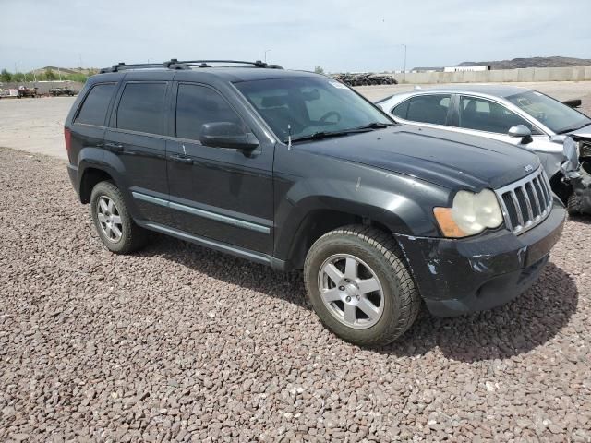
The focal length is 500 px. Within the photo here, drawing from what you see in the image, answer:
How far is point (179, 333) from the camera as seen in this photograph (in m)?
3.58

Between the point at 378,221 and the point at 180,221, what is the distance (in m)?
1.94

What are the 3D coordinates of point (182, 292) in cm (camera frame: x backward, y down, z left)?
(-425, 60, 95)

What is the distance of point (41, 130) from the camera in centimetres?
1800

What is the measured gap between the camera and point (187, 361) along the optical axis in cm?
324

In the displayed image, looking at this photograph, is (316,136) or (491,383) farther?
(316,136)

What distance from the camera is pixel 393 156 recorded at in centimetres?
322

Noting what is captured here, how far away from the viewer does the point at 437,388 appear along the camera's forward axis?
291cm

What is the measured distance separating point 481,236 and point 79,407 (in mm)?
2472

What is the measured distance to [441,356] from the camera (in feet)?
10.5

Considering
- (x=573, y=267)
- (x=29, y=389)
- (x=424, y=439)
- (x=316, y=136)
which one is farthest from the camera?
(x=573, y=267)

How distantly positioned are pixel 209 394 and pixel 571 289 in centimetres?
297

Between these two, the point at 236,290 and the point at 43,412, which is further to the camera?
the point at 236,290

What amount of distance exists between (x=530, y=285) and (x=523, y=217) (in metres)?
0.46

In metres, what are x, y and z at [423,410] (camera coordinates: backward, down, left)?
(-2.73, 1.03, -0.69)

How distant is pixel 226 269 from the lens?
185 inches

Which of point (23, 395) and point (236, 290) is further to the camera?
point (236, 290)

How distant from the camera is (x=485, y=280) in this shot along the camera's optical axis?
2865mm

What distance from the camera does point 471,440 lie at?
2.50 m

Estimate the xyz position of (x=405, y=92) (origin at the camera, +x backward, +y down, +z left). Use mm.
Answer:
(-7219, -1848, -1583)

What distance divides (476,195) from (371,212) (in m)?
0.62

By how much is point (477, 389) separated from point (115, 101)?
394 cm

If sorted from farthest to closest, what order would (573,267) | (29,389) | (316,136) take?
(573,267), (316,136), (29,389)
